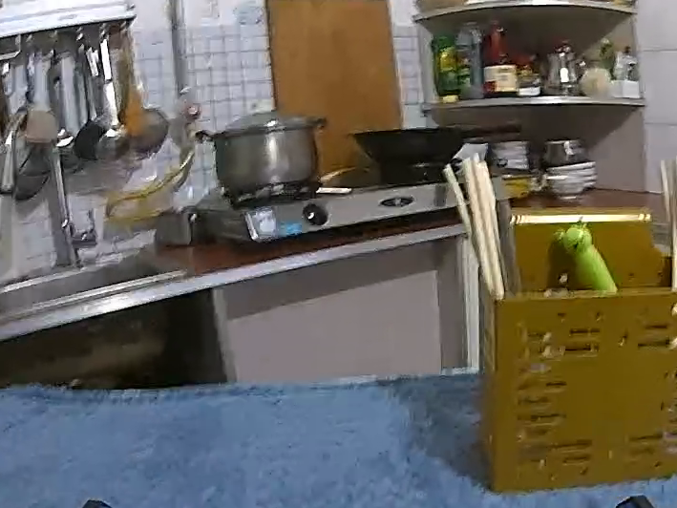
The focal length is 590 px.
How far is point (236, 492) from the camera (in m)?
0.38
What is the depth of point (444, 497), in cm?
36.1
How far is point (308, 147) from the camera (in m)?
1.30
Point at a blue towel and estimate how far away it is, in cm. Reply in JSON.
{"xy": [268, 497], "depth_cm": 37.6}
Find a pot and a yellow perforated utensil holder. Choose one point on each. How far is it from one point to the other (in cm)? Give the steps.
Pot: at (268, 158), depth: about 124.7 cm
Yellow perforated utensil holder: at (602, 391), depth: about 33.2 cm
Offset in the image plane: about 55.7 cm
Depth offset = 124.7 - 33.2 = 91.5 cm
Total distance = sqrt(offset in the image plane^2 + depth offset^2) = sqrt(55.7^2 + 91.5^2) = 107.1 cm
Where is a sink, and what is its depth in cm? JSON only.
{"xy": [49, 301], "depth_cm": 99.5}
